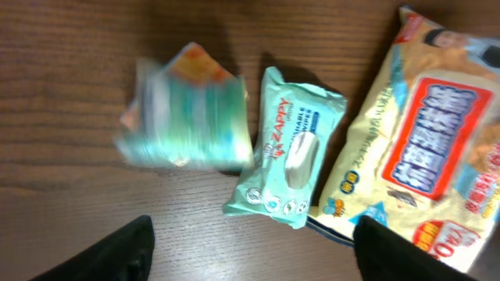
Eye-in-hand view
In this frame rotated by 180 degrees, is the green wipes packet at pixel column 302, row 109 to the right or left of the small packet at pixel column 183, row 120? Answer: left
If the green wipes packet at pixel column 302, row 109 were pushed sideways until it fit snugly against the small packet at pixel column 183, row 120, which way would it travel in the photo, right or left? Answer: left
